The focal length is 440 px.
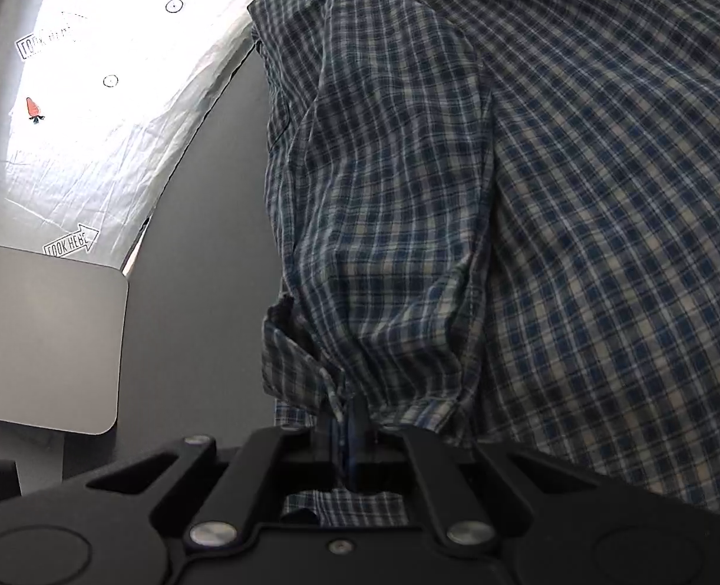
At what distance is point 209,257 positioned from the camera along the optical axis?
1.586 ft

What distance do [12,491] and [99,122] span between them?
758 millimetres

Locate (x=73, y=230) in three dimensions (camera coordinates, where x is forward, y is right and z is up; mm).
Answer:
(831, -640, 144)

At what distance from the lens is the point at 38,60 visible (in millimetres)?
522

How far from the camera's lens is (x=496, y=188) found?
0.624ft

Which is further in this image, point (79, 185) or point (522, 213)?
point (79, 185)

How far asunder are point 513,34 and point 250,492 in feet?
0.833

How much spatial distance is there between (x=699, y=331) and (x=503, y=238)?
9.5 centimetres

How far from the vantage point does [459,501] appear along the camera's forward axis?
6.5cm

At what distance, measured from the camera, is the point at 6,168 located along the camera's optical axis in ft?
2.249

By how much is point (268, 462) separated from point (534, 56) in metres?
0.226

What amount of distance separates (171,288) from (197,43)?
408 mm

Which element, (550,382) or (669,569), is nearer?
(669,569)

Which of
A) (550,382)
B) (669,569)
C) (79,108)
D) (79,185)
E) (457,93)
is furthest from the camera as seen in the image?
(79,185)

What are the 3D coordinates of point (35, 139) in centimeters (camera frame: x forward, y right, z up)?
(66.1, -64.2, 31.0)

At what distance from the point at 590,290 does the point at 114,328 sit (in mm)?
897

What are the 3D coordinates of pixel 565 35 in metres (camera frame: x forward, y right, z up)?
(0.184, 0.109, 0.135)

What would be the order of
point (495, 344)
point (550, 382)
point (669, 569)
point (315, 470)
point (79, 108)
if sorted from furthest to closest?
point (79, 108) > point (495, 344) > point (550, 382) > point (315, 470) > point (669, 569)

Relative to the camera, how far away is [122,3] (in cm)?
49.5

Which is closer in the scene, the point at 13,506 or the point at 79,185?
the point at 13,506

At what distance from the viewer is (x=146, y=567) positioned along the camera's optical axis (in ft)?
0.146

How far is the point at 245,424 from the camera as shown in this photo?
0.330 metres

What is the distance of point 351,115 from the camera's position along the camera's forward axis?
0.816 ft
